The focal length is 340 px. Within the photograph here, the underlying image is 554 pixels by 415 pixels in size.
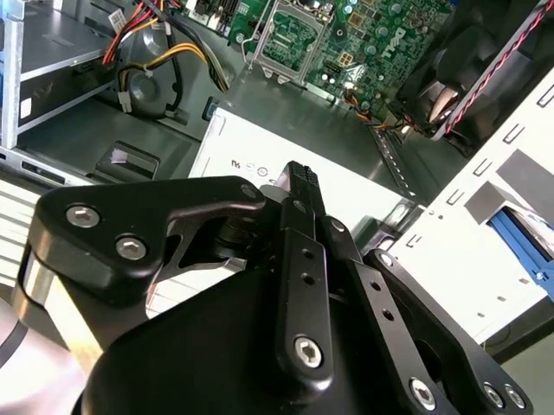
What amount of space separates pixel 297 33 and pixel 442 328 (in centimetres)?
27.2

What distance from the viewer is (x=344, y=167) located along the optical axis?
21.2 centimetres

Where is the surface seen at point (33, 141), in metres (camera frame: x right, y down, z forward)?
(-0.169, -0.045, 0.236)

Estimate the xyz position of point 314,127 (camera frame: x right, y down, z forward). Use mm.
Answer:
(28, -57, 248)

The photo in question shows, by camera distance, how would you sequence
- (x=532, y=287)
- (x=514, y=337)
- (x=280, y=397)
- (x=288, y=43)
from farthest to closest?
(x=514, y=337) > (x=532, y=287) > (x=288, y=43) > (x=280, y=397)

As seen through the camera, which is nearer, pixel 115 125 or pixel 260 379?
pixel 260 379

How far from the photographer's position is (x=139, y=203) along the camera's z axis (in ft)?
0.277

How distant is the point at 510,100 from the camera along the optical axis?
0.581ft

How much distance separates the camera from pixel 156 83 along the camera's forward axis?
0.337m

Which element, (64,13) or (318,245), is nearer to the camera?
(318,245)

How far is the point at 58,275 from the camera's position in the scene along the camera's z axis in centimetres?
6.9

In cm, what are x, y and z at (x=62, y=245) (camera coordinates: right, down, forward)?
(-4.1, 0.8, 6.6)

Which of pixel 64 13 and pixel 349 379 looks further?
pixel 64 13

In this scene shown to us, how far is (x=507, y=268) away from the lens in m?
0.453

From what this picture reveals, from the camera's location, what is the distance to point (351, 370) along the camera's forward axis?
0.235 ft

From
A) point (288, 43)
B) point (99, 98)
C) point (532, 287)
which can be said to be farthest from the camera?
point (532, 287)

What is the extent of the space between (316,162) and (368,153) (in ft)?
0.222

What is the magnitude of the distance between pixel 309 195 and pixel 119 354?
0.321 feet

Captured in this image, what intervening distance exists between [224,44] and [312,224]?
0.845ft

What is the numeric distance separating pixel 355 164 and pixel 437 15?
16.7cm

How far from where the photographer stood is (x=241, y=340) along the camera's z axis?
6.9 centimetres

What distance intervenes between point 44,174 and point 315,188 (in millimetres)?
178

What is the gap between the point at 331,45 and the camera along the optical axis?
0.299 meters
